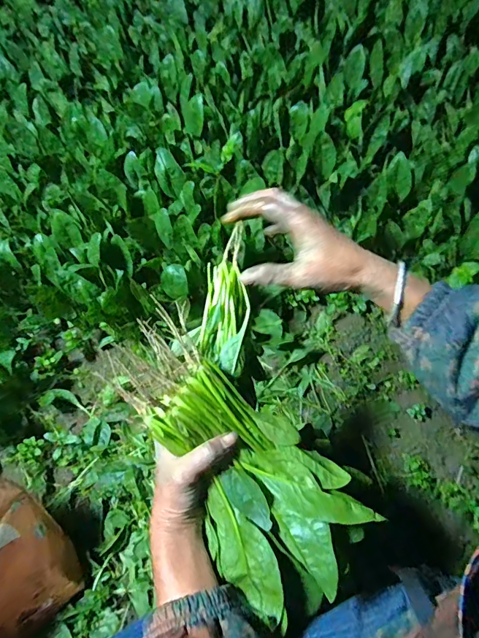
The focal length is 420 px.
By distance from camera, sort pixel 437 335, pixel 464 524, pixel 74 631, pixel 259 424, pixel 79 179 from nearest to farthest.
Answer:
pixel 437 335 → pixel 259 424 → pixel 74 631 → pixel 464 524 → pixel 79 179

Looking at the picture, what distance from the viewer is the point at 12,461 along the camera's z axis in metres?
0.765

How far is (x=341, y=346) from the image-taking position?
2.884 feet

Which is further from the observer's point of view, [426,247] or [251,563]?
[426,247]

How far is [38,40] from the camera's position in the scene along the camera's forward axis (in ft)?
3.910

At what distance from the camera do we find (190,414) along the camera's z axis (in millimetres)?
376

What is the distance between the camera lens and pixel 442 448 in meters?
0.790

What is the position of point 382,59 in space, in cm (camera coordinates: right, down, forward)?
(32.8, -59.3, 97.7)

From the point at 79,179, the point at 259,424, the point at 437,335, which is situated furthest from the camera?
the point at 79,179

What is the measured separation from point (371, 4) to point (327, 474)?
1.197m

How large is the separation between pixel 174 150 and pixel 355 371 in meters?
0.560

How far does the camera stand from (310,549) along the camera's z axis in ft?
1.227

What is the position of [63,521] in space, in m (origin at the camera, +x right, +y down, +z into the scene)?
(-0.306, 0.352, 0.731)

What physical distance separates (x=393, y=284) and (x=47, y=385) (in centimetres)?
71.0

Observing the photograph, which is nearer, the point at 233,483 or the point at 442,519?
the point at 233,483

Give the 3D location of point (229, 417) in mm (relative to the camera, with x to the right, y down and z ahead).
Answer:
(-9, 92, 393)

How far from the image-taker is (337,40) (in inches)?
40.84

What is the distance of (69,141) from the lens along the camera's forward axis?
0.931m

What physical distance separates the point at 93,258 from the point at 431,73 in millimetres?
864

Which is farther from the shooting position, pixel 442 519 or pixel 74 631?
pixel 442 519

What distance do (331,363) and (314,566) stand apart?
50.1cm

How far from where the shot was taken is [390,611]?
1.346ft

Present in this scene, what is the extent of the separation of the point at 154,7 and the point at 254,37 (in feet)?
1.357
